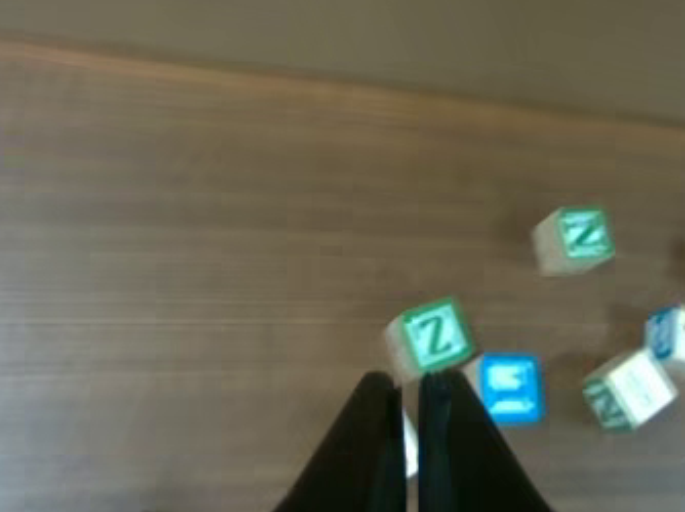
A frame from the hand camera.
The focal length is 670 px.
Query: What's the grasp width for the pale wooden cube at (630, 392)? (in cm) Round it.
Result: 4
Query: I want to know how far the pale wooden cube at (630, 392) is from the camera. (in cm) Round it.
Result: 34
